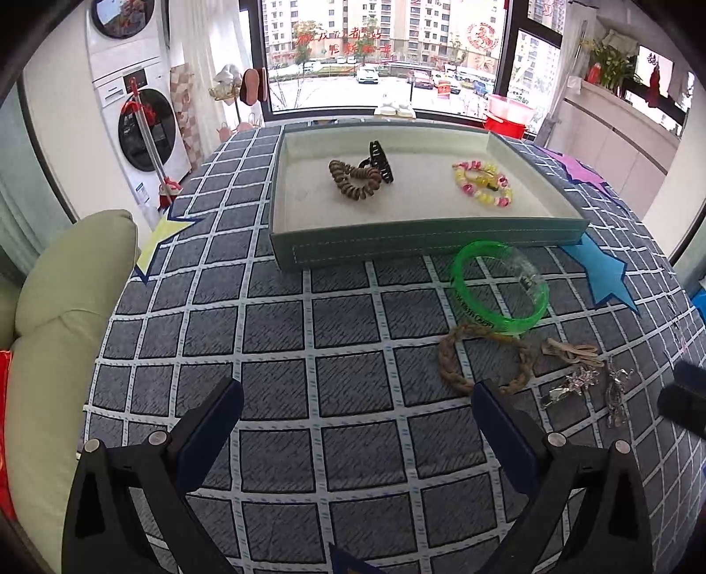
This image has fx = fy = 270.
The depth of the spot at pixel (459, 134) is 11.8 in.
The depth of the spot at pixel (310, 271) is 7.2 in.
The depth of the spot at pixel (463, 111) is 62.5 in.
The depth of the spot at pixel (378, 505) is 4.0 in.
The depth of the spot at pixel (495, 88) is 53.5 in.
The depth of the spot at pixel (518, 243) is 7.7 in.
